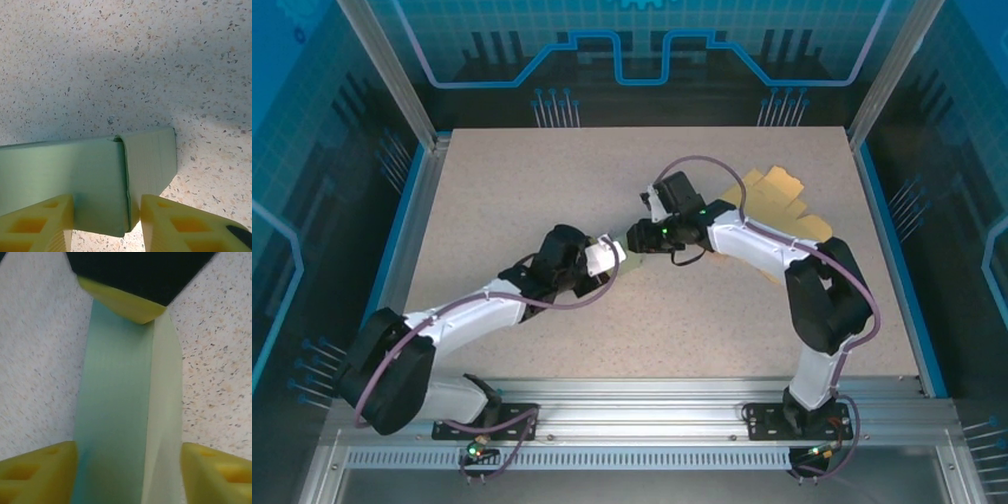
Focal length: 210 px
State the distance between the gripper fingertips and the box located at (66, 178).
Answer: approx. 2.2 cm
